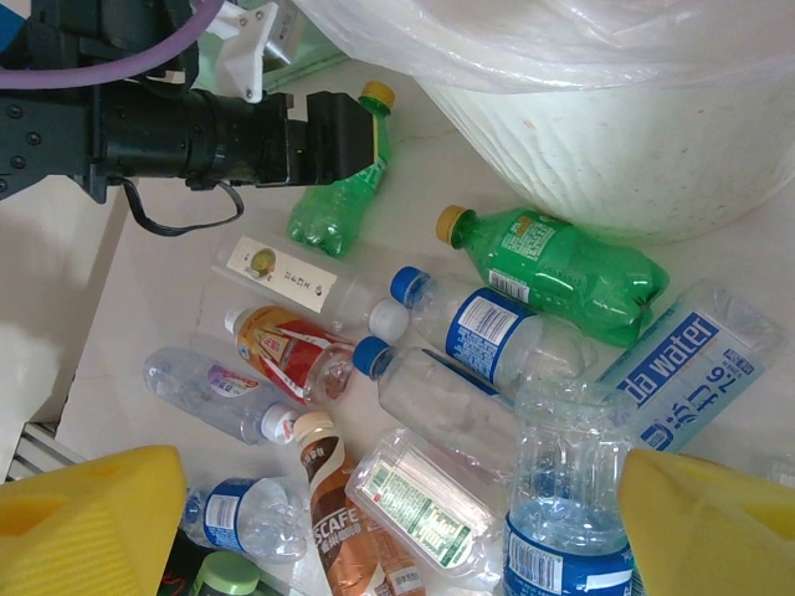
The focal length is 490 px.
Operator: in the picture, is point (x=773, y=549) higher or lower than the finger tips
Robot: Lower
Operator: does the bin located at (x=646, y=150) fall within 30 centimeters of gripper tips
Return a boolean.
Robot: True
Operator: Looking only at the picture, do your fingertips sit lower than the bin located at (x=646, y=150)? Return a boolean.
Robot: True
